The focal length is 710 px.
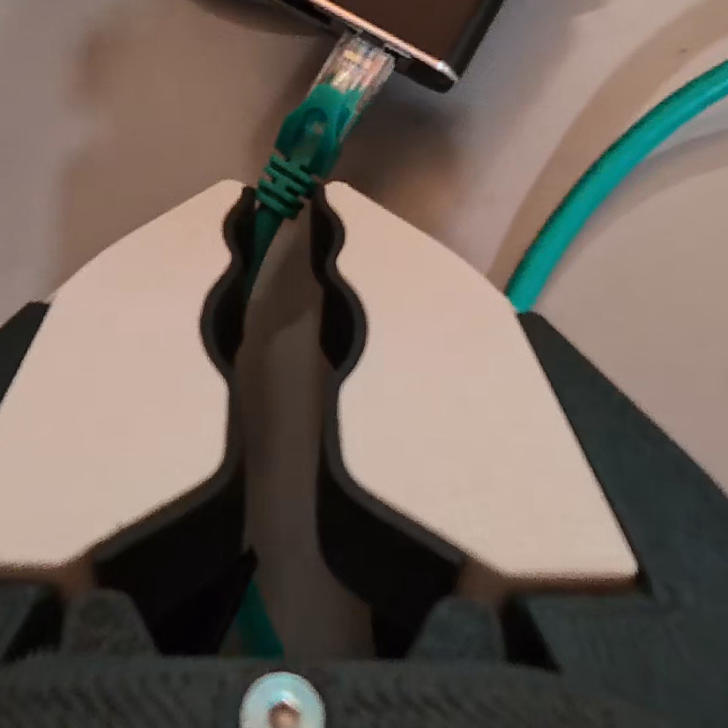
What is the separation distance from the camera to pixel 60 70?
0.179 meters

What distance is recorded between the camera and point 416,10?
0.122 metres

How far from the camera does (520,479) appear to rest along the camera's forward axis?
0.079 metres

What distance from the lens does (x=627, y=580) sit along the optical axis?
0.239 ft

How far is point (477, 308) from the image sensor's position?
0.327ft

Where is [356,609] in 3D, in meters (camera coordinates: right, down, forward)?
(-0.003, 0.044, 0.150)

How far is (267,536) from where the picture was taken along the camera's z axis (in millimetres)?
155

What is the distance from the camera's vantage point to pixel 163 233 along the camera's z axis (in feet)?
0.347

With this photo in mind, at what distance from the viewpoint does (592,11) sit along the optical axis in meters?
0.151

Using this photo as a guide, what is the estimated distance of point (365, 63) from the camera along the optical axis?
0.420ft
